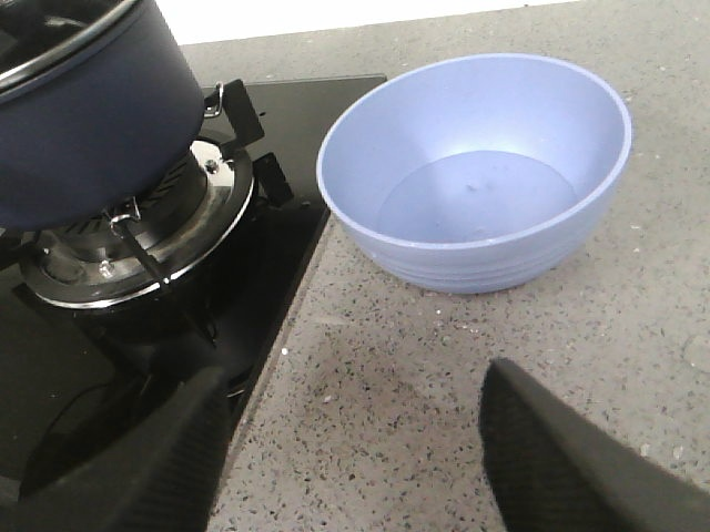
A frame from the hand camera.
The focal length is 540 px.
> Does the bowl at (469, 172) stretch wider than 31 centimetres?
no
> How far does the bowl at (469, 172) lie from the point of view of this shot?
about 32.8 centimetres
